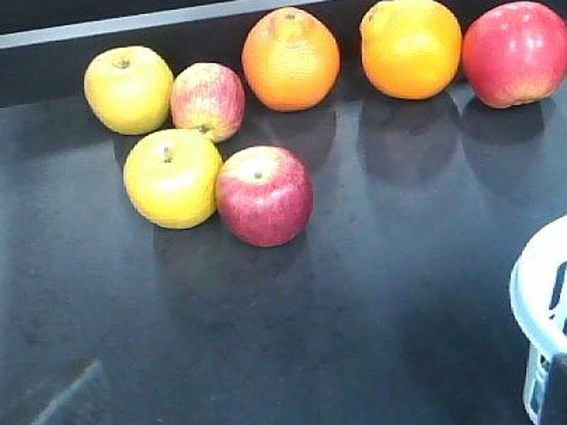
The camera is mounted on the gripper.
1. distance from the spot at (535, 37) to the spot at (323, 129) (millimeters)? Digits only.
204
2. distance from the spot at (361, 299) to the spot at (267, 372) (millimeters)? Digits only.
91
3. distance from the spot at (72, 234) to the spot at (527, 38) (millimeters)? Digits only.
420
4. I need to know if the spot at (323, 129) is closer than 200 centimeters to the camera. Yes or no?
Yes.
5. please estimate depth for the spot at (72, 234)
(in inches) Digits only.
24.0
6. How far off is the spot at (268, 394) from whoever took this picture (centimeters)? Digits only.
48.7
